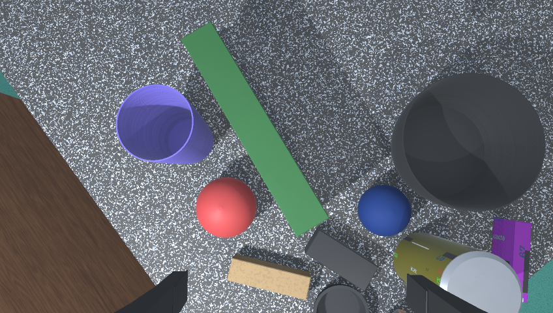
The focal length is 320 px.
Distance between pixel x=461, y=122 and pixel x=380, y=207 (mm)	159
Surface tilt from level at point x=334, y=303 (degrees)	0
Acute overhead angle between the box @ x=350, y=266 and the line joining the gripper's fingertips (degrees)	31
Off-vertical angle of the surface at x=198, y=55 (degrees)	90
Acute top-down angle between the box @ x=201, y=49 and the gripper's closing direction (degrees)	58
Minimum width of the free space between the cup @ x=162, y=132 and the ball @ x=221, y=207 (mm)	30
